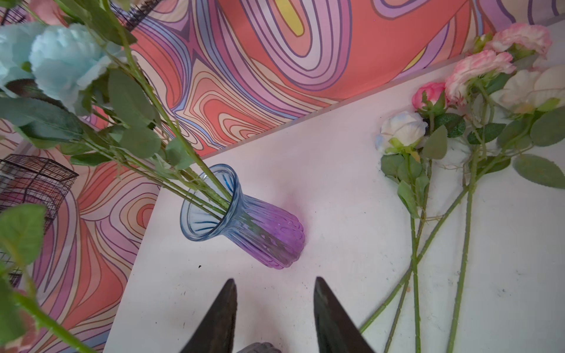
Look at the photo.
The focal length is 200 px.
If only the pink rose at 483,61 can move, must it move right to line up with the gripper? No
On screen, must the pink rose at 483,61 move down or up to reach the purple vase at 265,231? down
The purple vase at 265,231: which way does the pink rose at 483,61 have to move to get there, right or left? left
